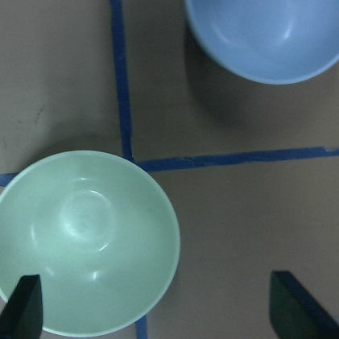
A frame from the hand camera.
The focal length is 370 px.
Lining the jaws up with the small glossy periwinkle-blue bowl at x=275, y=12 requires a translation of 111mm to the right and 151mm up.
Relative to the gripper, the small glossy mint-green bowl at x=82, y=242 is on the left.
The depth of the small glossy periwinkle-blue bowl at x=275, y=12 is 308mm.
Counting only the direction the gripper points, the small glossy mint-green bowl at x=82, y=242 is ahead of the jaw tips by 155mm.
